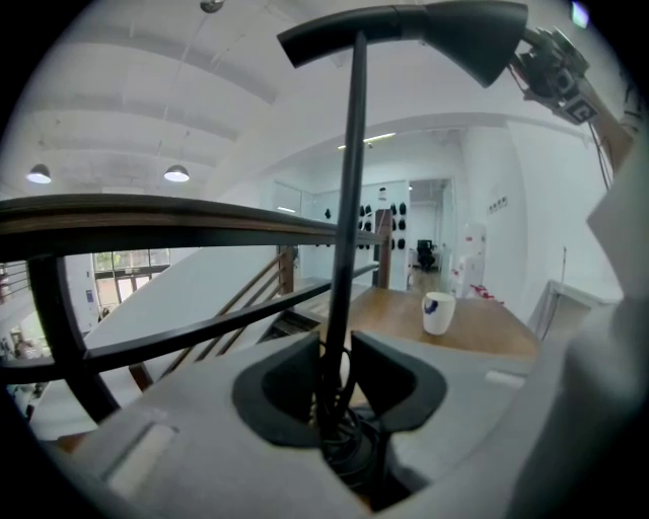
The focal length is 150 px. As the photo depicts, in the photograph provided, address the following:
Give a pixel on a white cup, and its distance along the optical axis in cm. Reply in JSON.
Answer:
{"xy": [438, 312], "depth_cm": 34.4}

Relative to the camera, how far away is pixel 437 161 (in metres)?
2.74

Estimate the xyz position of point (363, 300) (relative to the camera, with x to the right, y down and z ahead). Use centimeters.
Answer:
(15.7, 19.8, 71.3)

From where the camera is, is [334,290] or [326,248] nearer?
[334,290]

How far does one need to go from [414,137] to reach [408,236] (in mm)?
2504

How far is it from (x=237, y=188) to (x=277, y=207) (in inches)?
47.97

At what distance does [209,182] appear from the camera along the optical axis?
161.49 inches

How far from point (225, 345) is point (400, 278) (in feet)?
11.94

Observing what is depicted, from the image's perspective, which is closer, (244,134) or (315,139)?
(315,139)

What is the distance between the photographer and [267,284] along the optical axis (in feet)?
7.16

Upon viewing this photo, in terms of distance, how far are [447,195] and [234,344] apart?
17.068ft

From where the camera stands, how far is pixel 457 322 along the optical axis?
0.41 metres

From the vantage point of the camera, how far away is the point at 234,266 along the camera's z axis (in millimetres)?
1917

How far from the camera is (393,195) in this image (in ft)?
11.21

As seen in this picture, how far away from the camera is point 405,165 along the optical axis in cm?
310.4

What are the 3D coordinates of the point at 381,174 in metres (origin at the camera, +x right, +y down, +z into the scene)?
(1.254, -2.096, 3.397)

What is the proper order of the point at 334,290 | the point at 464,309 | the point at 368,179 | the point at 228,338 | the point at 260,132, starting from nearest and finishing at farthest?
the point at 334,290 < the point at 464,309 < the point at 228,338 < the point at 260,132 < the point at 368,179

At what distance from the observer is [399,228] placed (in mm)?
3468

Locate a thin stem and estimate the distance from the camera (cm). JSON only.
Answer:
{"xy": [351, 183], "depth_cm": 10.5}
